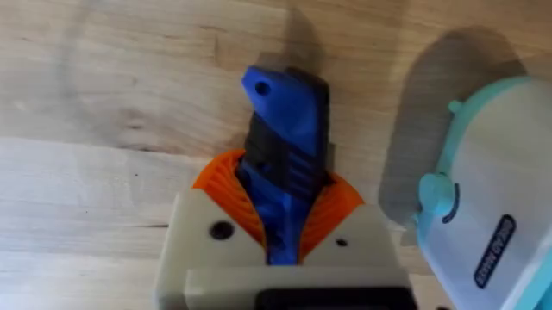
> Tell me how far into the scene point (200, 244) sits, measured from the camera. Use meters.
0.140 m.
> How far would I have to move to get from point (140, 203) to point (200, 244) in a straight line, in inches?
3.5 in.
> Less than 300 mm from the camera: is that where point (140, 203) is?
Yes.
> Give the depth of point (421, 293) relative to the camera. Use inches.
10.8 in.
